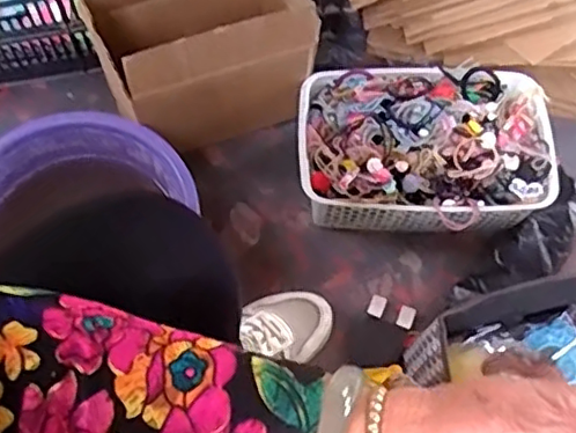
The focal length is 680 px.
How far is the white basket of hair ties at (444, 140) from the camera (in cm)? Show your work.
Edges: (297, 149), (555, 149)
Actual size ≈ 31.9 cm
Apparent size = 555 - 297 = 258 px
Depth = focal length * actual size / apparent size = 680 * 31.9 / 258 = 84.1 cm
